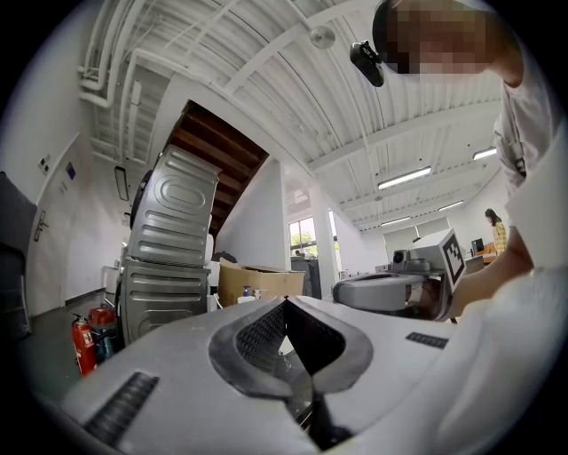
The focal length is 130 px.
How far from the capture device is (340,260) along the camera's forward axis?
4706 mm

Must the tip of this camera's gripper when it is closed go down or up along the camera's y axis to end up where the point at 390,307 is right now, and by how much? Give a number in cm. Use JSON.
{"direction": "down", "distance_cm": 2.8}

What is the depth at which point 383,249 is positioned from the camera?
17.439 ft

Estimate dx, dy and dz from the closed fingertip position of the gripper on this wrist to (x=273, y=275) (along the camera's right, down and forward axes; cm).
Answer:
(-8.6, 28.8, 79.2)

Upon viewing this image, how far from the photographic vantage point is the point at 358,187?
3.068 m

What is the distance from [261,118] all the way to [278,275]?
5.682ft

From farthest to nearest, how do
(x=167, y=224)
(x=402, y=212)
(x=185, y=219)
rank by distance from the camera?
(x=402, y=212) → (x=185, y=219) → (x=167, y=224)

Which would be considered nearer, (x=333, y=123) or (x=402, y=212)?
(x=333, y=123)

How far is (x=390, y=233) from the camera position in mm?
5293

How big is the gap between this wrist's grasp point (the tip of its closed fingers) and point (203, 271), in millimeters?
913

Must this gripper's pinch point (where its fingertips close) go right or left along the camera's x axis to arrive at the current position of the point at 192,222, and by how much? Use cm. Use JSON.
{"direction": "left", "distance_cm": 64.4}

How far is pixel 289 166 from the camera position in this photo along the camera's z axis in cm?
206.3

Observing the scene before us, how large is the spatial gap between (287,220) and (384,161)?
2455mm

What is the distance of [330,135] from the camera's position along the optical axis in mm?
1796

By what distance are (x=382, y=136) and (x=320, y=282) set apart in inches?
97.07

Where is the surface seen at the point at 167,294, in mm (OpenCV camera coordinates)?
(-675, 388, 572)

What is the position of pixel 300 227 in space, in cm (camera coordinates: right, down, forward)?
(52.6, 2.8, 450.1)

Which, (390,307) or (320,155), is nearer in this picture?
(390,307)

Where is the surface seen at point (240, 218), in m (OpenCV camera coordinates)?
(-0.751, -0.150, 2.172)

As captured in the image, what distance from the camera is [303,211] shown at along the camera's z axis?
421.9 centimetres

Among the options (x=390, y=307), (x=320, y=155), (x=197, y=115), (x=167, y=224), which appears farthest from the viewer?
(x=320, y=155)

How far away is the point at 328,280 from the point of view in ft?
6.233

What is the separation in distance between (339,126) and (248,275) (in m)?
2.242

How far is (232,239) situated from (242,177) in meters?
1.038

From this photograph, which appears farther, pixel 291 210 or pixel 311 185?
pixel 291 210

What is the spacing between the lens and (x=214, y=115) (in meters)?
1.310

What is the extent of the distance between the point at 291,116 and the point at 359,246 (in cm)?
559.2
